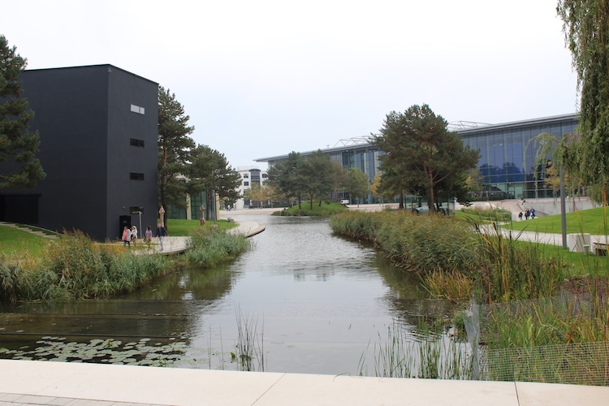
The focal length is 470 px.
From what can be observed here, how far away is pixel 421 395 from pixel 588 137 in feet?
22.2

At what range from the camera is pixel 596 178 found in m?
8.63

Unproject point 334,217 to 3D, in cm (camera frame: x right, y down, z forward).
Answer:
(230, 107, 3575)

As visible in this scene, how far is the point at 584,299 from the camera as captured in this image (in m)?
5.77

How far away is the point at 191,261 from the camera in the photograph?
17266 mm

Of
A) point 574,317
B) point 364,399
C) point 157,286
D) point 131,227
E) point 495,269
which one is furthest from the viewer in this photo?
point 131,227

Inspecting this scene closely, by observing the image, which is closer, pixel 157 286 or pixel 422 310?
pixel 422 310

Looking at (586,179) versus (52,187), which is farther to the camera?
(52,187)

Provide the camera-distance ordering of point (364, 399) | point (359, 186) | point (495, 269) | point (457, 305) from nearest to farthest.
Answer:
1. point (364, 399)
2. point (495, 269)
3. point (457, 305)
4. point (359, 186)

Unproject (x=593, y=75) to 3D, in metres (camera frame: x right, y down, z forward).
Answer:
(4.95, -2.19, 8.12)

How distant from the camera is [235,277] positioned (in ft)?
47.0

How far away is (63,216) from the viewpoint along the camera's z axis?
27328 mm

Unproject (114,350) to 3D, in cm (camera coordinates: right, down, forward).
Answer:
(-268, 207, 666)

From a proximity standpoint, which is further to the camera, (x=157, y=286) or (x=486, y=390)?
(x=157, y=286)

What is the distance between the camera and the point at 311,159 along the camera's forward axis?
7206 centimetres

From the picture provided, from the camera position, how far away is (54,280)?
37.3 ft

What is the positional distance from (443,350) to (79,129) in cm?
2682

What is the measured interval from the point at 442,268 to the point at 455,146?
24.8 m

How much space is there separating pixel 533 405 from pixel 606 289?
289 cm

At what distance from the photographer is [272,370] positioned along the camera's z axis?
5.78 meters

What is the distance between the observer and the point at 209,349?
6527mm

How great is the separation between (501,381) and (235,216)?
2745 inches

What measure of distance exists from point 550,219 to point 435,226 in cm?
1535
